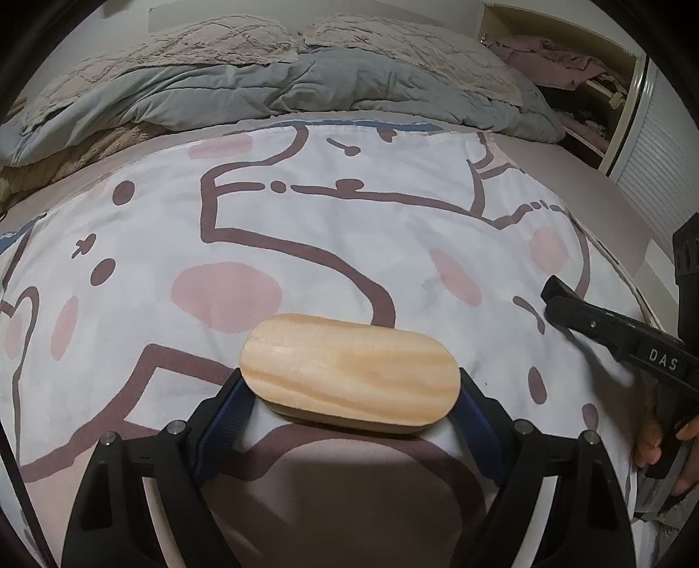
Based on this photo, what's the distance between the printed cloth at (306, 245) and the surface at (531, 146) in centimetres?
76.5 cm
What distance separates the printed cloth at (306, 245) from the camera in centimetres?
16.0 cm
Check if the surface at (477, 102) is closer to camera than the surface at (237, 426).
No
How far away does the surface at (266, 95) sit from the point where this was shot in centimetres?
36.8 cm
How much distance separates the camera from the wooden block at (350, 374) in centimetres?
9.4 cm
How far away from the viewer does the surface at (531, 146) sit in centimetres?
52.9 cm
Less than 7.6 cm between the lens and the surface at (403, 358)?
No
